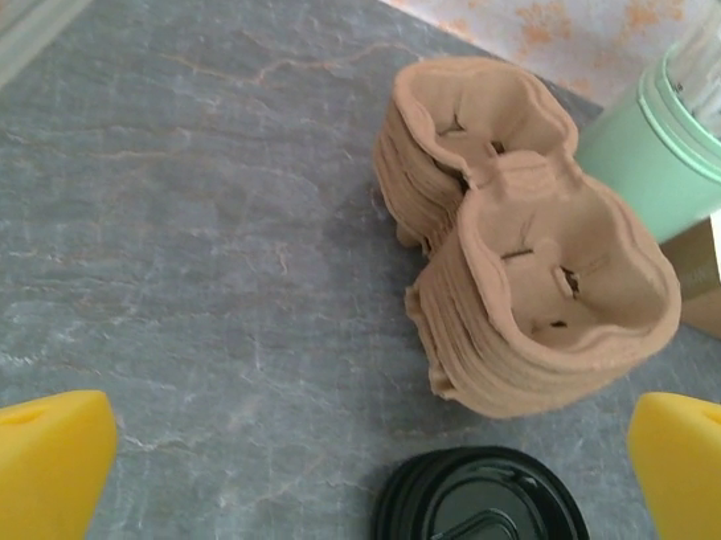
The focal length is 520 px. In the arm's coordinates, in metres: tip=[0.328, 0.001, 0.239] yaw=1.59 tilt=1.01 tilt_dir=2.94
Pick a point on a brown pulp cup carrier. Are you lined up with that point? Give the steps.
Brown pulp cup carrier: at (459, 110)
Where the gripper would land if lowered vertically: (240, 487)
Offset right in the image ~ 0.112 m
Offset up in the image ~ 0.227 m
Image right, in the arm's axes = (cos(yaw), sin(yaw)) = (cos(1.59), sin(1.59)) = (-0.019, 1.000)
Image up, in the arm's axes = (-sin(yaw), cos(yaw)) = (-1.000, -0.019)
Move = offset right * image right + offset up * image up = 0.112 * (-0.019, 1.000) + 0.227 * (-1.000, -0.019) = (-0.229, 0.108) m
Goal = tip + move = (0.328, 0.001) + (-0.229, 0.108) = (0.099, 0.109) m
Length of the move = sqrt((-0.229)**2 + 0.108**2) = 0.253 m
Lined up (within 0.02 m)? 0.253 >= 0.02, so no
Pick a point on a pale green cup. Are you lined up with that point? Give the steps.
Pale green cup: at (644, 148)
Where the gripper would land if lowered vertically: (240, 487)
Offset right in the image ~ 0.217 m
Offset up in the image ~ 0.186 m
Image right, in the arm's axes = (cos(yaw), sin(yaw)) = (cos(1.59), sin(1.59)) = (-0.019, 1.000)
Image up, in the arm's axes = (-sin(yaw), cos(yaw)) = (-1.000, -0.019)
Move = offset right * image right + offset up * image up = 0.217 * (-0.019, 1.000) + 0.186 * (-1.000, -0.019) = (-0.190, 0.213) m
Goal = tip + move = (0.328, 0.001) + (-0.190, 0.213) = (0.138, 0.214) m
Length of the move = sqrt((-0.190)**2 + 0.213**2) = 0.285 m
Lined up (within 0.02 m)? 0.285 >= 0.02, so no
